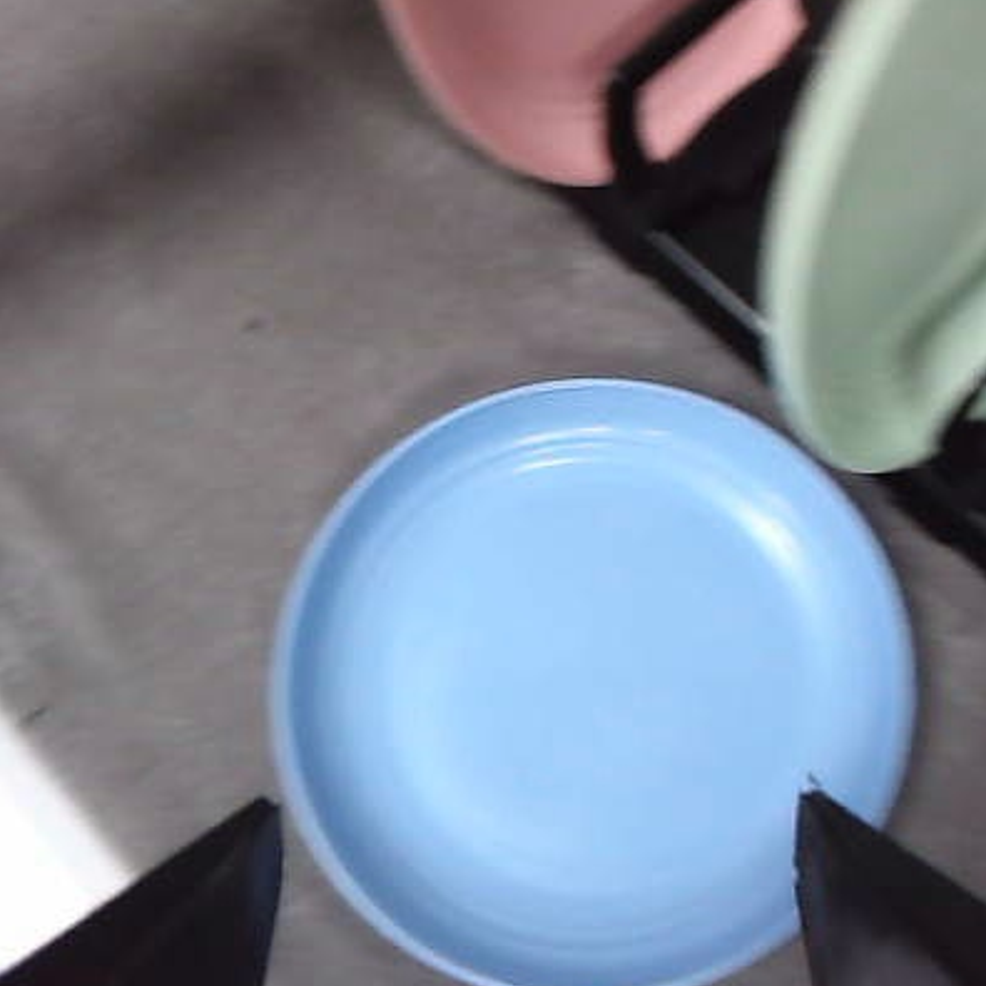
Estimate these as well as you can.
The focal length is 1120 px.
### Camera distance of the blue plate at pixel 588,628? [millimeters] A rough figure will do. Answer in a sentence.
The depth is 381 mm.

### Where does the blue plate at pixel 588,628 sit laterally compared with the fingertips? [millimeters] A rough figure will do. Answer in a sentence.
It's 19 mm right.

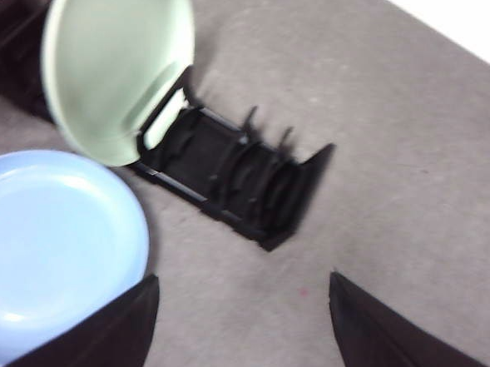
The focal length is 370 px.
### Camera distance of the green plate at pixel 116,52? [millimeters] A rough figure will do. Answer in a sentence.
The depth is 353 mm.

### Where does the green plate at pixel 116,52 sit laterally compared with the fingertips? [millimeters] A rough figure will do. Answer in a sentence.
It's 120 mm left.

